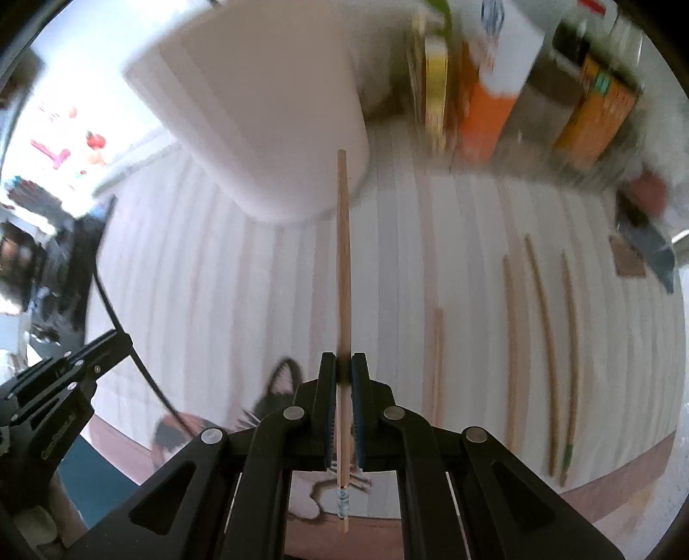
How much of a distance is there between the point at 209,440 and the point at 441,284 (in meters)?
0.19

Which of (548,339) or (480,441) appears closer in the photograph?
(480,441)

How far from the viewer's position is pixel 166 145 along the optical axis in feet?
1.10

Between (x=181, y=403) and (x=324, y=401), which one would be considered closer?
(x=324, y=401)

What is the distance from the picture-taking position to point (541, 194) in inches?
7.87

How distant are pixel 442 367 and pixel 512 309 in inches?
2.95

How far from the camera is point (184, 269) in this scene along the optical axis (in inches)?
10.19

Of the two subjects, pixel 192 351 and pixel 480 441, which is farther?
pixel 192 351

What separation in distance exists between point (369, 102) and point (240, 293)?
0.844ft

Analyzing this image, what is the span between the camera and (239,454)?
59 mm

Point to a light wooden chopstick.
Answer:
[343,267]

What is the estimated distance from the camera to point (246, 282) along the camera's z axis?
0.782ft

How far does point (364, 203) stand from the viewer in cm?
23.6

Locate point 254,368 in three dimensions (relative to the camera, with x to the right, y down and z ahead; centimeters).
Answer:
(-9.0, 7.1, 21.7)

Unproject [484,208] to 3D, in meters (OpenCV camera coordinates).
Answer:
(0.117, -0.073, 0.212)

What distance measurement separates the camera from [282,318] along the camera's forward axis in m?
0.22

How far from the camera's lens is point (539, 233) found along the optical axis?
19.5 cm

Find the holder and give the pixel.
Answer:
(259, 108)

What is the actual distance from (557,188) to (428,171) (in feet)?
0.46
